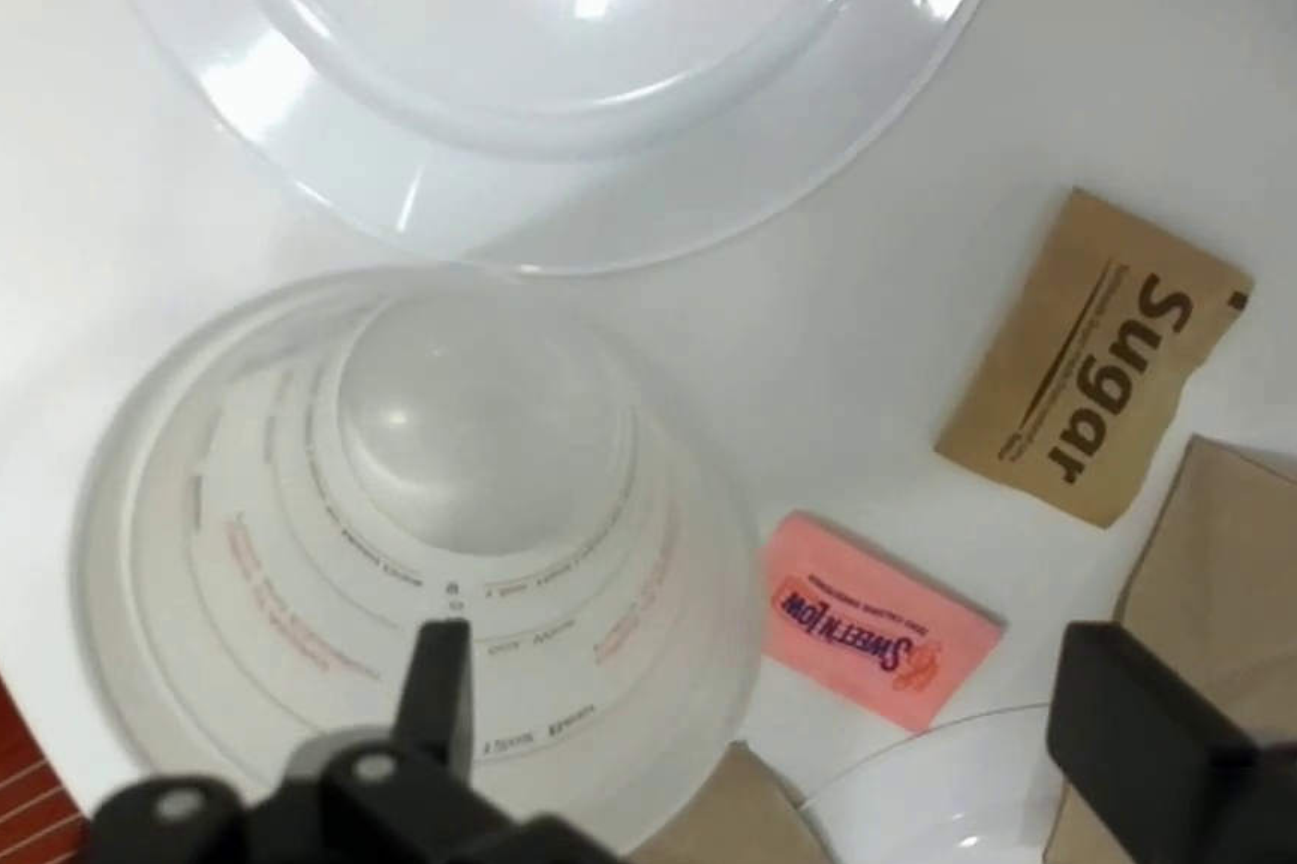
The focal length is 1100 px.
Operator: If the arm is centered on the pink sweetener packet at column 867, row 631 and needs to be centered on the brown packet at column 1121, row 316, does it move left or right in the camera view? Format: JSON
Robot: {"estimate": "right"}
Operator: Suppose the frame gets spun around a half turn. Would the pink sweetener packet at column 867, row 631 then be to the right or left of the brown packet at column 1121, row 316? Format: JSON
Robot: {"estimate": "right"}
